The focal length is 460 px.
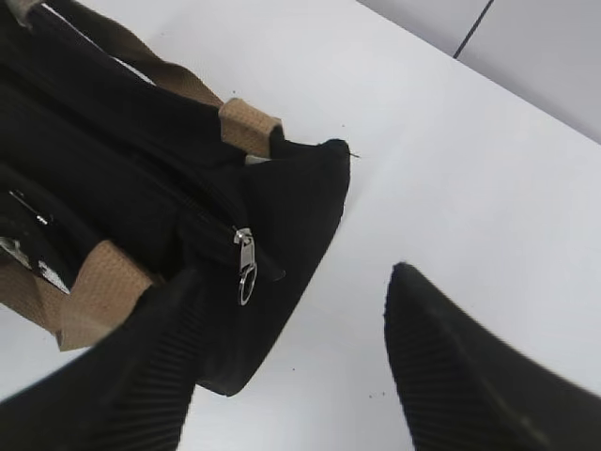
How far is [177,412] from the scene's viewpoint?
0.10 meters

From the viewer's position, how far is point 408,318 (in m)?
0.10

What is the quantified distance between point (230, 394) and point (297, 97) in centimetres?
25.3

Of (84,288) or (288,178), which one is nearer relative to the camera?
(84,288)

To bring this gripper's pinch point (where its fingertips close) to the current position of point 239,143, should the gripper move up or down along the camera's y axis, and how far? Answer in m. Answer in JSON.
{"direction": "up", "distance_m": 0.058}

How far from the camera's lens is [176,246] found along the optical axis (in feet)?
0.66

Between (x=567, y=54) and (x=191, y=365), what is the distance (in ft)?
1.38

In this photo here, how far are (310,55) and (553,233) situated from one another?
266 mm

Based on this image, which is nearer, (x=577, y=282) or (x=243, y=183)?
(x=243, y=183)

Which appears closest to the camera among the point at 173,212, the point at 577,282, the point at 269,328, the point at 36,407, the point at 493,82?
the point at 36,407

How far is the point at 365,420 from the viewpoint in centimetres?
34.0

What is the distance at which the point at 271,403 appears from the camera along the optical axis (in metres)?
0.34

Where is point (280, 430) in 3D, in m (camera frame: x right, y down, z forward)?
(-0.016, 0.160, 0.333)

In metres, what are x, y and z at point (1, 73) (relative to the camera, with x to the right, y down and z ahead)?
(-0.133, -0.060, 0.206)

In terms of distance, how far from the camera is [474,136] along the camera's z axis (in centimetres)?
41.8

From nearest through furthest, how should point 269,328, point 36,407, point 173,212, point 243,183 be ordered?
1. point 36,407
2. point 173,212
3. point 243,183
4. point 269,328

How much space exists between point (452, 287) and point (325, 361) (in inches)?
4.64

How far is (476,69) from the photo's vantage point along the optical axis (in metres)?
0.46

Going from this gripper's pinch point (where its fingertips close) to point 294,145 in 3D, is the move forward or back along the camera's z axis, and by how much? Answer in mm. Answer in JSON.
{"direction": "forward", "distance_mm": 101}

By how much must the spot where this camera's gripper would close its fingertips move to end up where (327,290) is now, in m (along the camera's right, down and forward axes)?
(0.021, 0.040, 0.244)

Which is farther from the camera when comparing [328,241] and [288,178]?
[328,241]

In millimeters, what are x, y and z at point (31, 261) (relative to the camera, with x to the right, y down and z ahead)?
(-170, 34, 292)

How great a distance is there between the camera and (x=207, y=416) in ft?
1.09

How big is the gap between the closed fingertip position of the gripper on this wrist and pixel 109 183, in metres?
0.12

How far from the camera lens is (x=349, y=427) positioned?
1.108 ft

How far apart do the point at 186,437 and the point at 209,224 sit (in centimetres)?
20.3

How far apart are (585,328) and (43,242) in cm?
38.9
